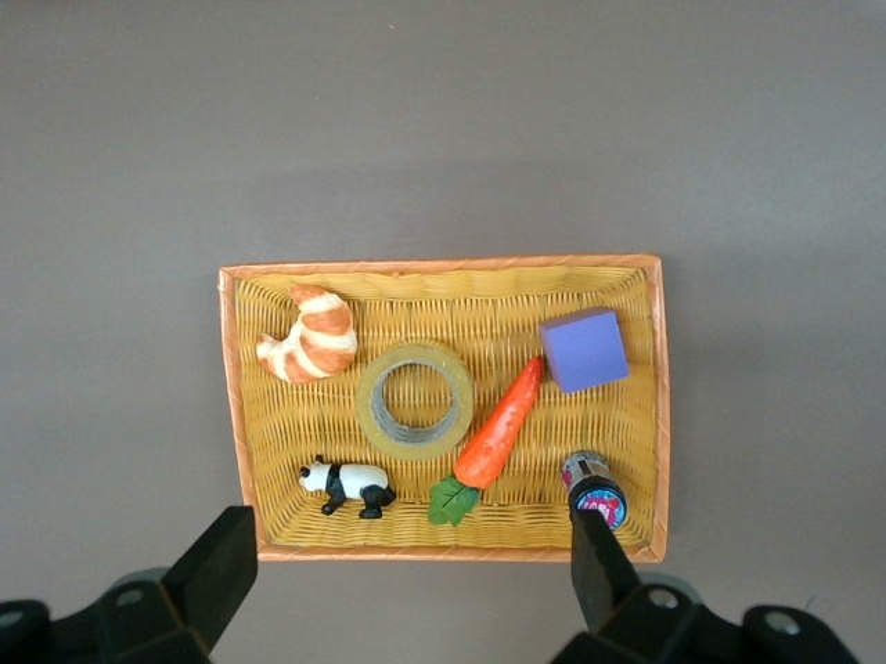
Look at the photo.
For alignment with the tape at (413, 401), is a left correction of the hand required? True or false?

true

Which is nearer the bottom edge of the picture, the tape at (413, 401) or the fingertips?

the fingertips

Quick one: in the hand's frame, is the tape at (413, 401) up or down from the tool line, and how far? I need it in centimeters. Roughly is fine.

4 down

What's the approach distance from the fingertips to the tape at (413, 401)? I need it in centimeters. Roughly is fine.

39

